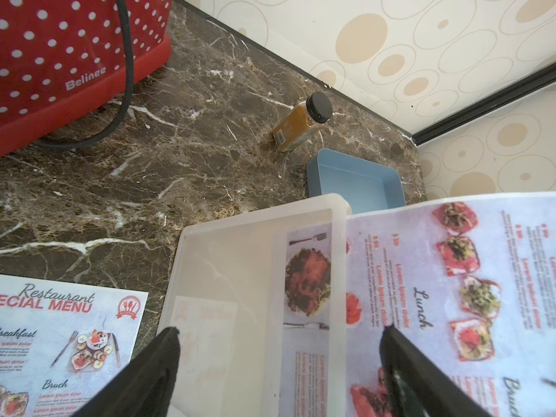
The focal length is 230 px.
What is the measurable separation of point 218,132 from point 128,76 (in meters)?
0.146

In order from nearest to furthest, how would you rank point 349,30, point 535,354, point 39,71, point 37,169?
point 535,354 → point 39,71 → point 37,169 → point 349,30

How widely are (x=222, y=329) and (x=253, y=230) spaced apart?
8.0 centimetres

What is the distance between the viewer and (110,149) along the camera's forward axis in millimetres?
274

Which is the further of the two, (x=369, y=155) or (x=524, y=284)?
(x=369, y=155)

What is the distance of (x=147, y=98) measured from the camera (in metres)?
0.312

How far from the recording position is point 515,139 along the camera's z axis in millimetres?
612

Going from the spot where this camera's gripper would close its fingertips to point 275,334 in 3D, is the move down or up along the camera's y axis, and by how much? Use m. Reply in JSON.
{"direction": "down", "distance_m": 0.029}

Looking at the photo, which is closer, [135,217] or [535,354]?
[535,354]

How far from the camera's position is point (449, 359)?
10.8 cm

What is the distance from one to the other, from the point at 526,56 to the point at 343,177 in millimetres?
515

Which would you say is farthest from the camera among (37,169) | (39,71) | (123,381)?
(37,169)

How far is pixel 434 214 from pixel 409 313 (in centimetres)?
5.3

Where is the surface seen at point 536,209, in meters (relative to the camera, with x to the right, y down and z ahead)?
(0.128, 0.000, 0.115)

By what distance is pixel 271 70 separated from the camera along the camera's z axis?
0.459 meters

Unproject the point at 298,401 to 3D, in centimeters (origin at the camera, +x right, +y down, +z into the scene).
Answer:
(1.2, 10.4, 13.4)

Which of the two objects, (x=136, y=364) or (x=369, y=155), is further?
(x=369, y=155)

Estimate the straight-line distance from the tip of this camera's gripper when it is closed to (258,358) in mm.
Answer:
81

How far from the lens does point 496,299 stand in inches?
4.28

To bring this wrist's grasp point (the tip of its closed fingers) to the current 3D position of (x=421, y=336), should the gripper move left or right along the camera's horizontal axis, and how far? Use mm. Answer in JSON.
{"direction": "right", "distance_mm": 70}

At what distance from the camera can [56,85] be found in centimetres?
21.1

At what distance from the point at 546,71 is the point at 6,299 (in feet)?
3.381

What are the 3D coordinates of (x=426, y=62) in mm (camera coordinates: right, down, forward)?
(349, -322, 547)

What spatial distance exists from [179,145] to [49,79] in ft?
0.454

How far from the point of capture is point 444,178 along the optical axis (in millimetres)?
734

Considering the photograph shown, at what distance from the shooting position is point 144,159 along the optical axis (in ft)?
0.958

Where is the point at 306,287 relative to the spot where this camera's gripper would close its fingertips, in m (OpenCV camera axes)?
(0.018, -0.002, 0.058)
